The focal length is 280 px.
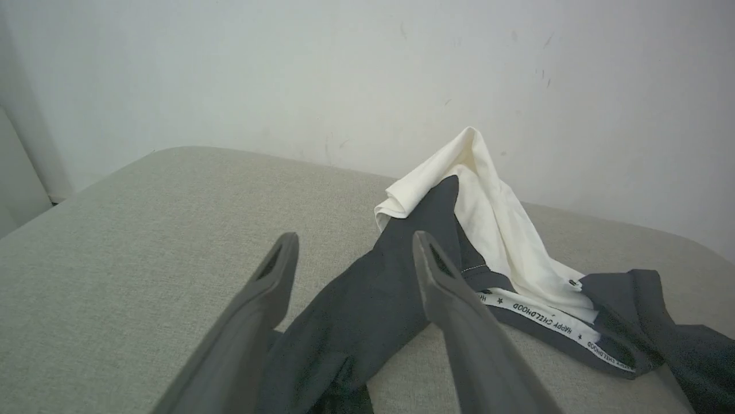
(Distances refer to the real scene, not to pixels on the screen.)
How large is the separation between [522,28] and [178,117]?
72.1 centimetres

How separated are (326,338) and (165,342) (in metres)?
0.12

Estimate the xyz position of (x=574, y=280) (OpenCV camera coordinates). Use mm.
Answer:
(195, 74, 255)

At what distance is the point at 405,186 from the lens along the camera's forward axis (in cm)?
26.7

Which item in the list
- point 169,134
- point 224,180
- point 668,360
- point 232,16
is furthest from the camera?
point 169,134

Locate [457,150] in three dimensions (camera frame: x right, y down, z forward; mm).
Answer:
(88, -49, 267)

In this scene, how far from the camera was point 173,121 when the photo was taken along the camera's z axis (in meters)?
0.62

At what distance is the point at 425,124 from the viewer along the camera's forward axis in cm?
58.6

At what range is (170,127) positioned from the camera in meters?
0.63

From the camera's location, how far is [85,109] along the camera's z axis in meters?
0.62

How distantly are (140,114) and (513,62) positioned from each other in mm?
796

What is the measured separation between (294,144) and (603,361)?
605 mm

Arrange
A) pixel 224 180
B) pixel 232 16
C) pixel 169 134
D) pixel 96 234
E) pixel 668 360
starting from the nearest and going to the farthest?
1. pixel 668 360
2. pixel 96 234
3. pixel 224 180
4. pixel 232 16
5. pixel 169 134

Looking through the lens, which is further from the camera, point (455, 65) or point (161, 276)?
point (455, 65)

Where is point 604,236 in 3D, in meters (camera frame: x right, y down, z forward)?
(0.357, 0.052, 0.404)

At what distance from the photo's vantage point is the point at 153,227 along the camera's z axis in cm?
28.8

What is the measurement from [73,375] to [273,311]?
0.21 meters

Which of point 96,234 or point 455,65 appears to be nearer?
point 96,234

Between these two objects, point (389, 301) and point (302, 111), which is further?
point (302, 111)

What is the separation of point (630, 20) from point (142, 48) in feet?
3.02

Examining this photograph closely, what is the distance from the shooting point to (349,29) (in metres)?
0.51

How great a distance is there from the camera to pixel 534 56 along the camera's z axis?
50.2 centimetres

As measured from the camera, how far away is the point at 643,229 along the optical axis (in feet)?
1.50
